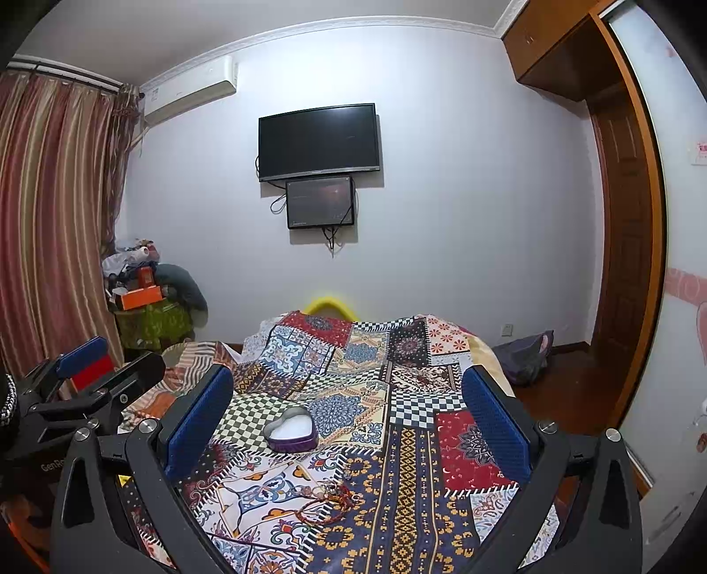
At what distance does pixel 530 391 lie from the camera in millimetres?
1315

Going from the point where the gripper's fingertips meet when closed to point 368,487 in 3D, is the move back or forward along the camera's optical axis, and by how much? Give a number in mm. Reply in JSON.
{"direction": "forward", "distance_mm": 171}

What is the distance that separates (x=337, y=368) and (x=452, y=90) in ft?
5.82

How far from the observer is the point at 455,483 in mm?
289

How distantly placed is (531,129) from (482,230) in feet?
2.89

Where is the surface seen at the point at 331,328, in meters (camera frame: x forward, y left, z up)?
(1.022, 0.049, -0.138)

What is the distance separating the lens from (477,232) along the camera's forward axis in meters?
1.51

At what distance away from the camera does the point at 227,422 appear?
487mm

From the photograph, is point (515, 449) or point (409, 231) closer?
point (515, 449)

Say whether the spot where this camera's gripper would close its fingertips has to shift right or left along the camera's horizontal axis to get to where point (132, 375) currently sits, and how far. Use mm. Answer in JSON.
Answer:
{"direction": "left", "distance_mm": 111}

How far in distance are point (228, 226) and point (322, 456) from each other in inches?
65.06

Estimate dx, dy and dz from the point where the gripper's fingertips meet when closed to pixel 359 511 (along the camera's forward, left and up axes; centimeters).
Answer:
(12.3, -1.6, -23.0)

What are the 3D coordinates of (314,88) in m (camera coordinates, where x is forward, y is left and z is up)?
(1.408, 0.196, 1.323)

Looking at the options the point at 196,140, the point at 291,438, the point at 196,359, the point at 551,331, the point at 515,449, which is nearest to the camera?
the point at 515,449

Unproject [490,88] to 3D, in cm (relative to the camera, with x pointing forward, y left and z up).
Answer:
(126.5, -98.7, 138.0)

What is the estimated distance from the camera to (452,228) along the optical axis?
60.24 inches

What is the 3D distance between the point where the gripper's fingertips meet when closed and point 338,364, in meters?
0.72

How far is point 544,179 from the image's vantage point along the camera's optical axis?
4.476ft

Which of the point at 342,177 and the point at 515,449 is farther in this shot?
the point at 342,177

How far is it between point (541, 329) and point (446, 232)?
3.407 feet

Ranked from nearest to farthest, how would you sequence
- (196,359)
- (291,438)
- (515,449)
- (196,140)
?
(515,449) → (291,438) → (196,359) → (196,140)

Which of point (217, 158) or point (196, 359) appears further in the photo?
point (217, 158)

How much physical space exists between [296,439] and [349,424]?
105mm

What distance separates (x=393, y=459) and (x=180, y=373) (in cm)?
106.0

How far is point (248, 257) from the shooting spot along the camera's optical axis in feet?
5.60

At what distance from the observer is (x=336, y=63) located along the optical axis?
4.410 ft

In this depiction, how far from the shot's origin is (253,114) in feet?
4.87
